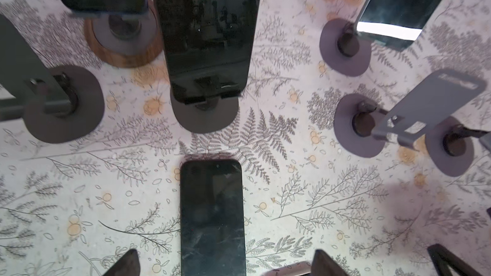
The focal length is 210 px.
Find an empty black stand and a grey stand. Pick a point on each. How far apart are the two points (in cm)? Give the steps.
Empty black stand: at (1, 58), depth ≈ 14.7 cm
Grey stand: at (359, 61), depth ≈ 30.8 cm
Offset across the image ≈ 35.7 cm
Depth offset = 30.8 − 14.7 = 16.1 cm
Distance = √(offset across the image² + depth offset²) = √(35.7² + 16.1²) = 39.2 cm
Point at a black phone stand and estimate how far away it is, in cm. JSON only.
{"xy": [205, 119], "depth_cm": 25.9}
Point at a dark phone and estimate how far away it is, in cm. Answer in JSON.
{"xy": [212, 236], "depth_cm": 23.4}
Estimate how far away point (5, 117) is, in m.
0.179
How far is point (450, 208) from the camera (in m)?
0.299
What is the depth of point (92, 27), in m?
0.243
